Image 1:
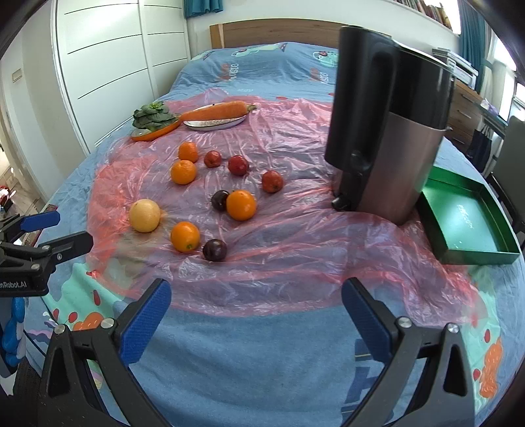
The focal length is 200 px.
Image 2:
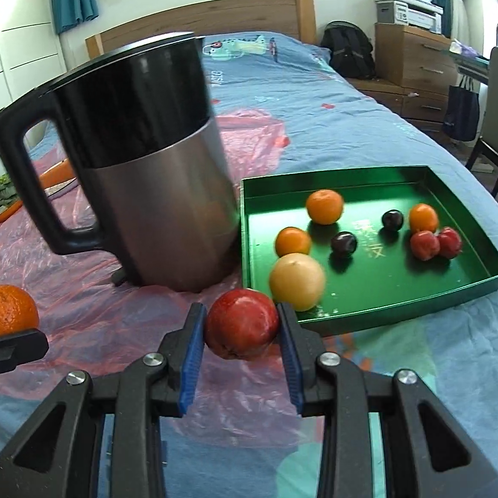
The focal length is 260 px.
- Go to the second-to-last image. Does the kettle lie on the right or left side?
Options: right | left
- right
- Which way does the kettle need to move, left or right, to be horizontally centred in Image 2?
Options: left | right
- right
